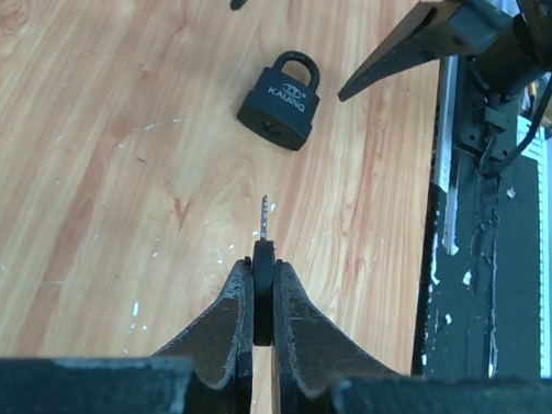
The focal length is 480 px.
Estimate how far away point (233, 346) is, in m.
0.083
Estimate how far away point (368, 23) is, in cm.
46.7
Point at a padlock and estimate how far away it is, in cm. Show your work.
Pixel: (282, 100)
Edges: (258, 81), (314, 112)
Size in pixels = sqrt((314 - 258)**2 + (112 - 81)**2) = 64 px
Real size ~ 5.0 cm
Depth = focal length * real size / size in pixels = 480 * 5.0 / 64 = 37.5 cm
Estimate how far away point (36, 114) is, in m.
0.325
